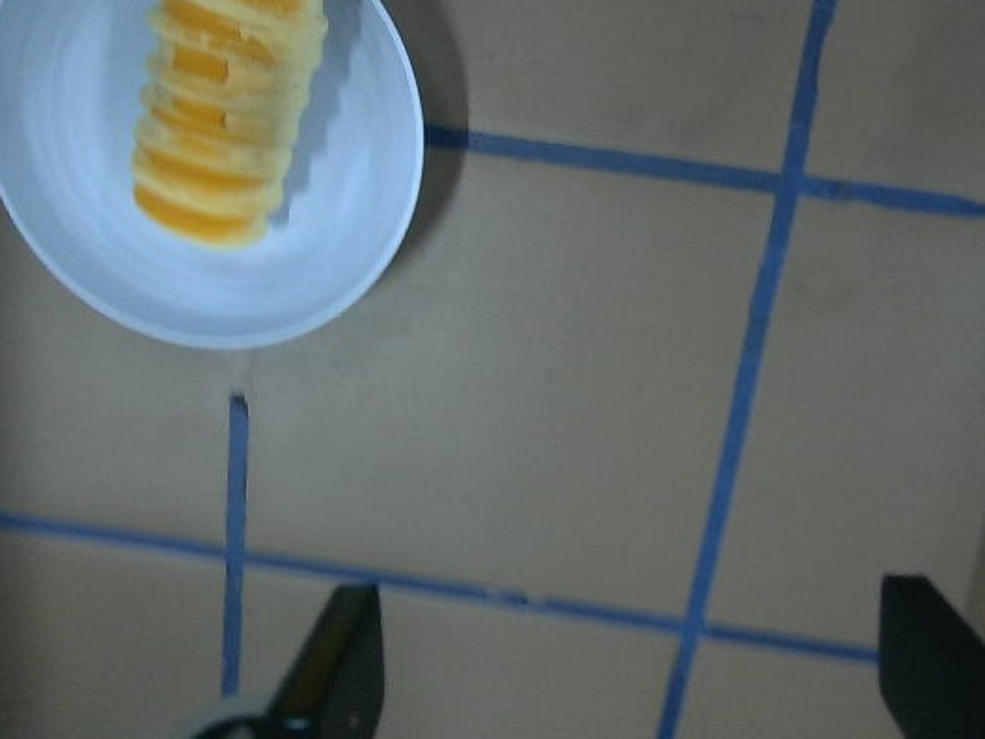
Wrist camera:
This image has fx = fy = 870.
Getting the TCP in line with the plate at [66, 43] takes 0.234 m left and 0.142 m up.
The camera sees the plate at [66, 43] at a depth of 0.387 m.
